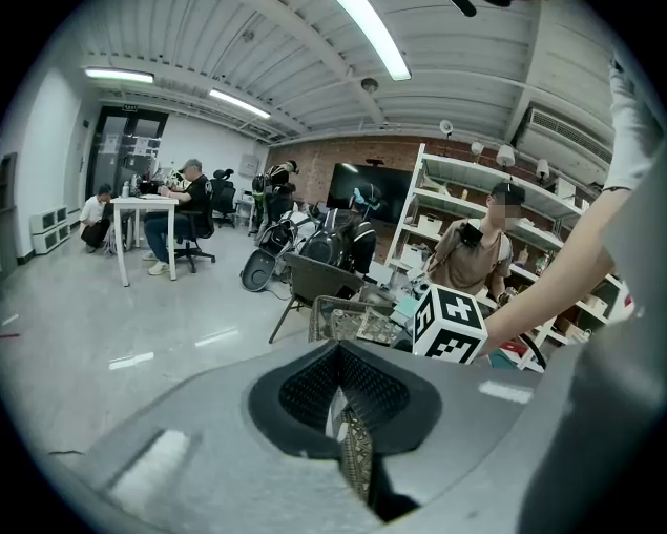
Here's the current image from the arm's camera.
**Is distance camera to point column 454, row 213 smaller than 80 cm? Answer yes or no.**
no

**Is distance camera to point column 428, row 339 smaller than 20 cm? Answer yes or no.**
yes

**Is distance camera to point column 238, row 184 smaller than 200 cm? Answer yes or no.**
no

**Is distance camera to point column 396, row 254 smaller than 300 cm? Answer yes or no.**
yes

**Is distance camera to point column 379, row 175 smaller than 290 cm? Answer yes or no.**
yes

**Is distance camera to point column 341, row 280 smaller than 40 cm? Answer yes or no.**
no

